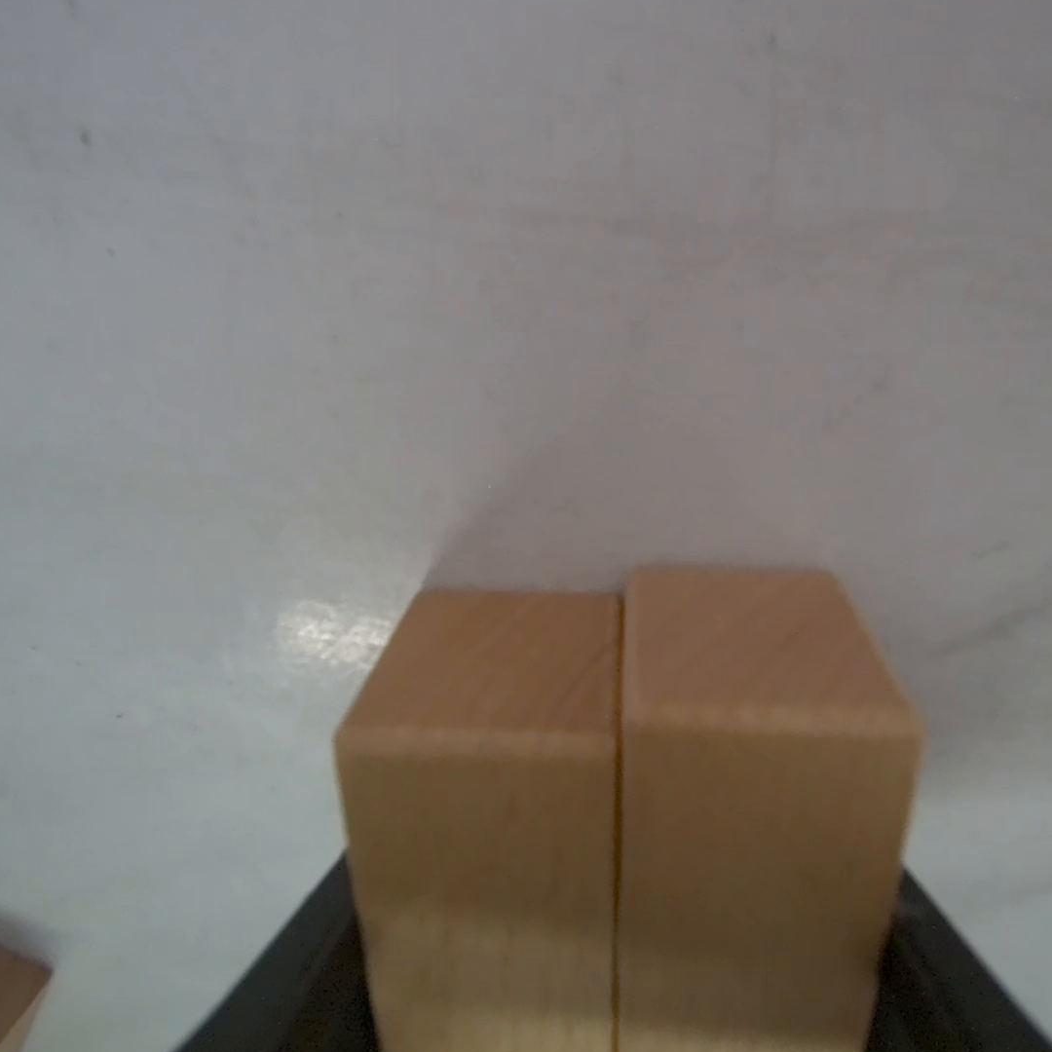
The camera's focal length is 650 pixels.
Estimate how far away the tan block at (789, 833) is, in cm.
6.7
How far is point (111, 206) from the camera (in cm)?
7.9
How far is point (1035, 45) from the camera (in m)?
0.07
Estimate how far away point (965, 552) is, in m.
0.09
